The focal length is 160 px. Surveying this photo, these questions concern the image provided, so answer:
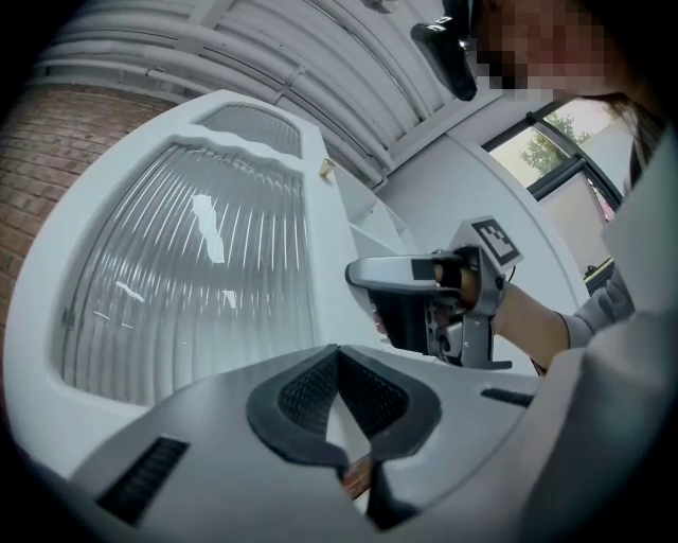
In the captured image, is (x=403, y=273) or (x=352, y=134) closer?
(x=403, y=273)

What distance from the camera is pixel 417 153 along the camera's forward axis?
4.215 ft

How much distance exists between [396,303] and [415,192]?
56.89 inches

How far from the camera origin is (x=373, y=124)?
1146 millimetres

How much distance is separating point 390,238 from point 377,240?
217mm

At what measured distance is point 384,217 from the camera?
2.188ft

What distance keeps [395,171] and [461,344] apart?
1798 mm

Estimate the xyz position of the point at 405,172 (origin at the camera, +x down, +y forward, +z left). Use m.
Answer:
(-0.967, 1.370, -0.658)

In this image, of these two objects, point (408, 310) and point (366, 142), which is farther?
point (366, 142)

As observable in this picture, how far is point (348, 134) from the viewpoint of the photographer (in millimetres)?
929

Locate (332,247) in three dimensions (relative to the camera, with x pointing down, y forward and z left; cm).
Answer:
(-2.4, 16.8, 0.7)

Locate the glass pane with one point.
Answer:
[181, 287]

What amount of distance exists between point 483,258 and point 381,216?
611 millimetres

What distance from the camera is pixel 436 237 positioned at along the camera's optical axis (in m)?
1.064

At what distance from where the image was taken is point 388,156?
1.078 meters

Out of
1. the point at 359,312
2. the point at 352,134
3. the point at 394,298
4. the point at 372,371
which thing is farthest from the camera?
the point at 352,134

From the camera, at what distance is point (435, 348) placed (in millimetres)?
149

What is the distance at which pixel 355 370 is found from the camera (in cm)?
8.6
